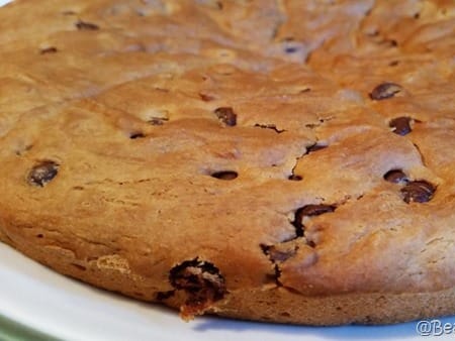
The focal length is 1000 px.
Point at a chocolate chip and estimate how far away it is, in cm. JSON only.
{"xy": [198, 285], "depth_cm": 23.6}
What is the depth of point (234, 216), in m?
0.24
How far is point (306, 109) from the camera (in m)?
0.28
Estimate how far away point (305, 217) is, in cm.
24.1
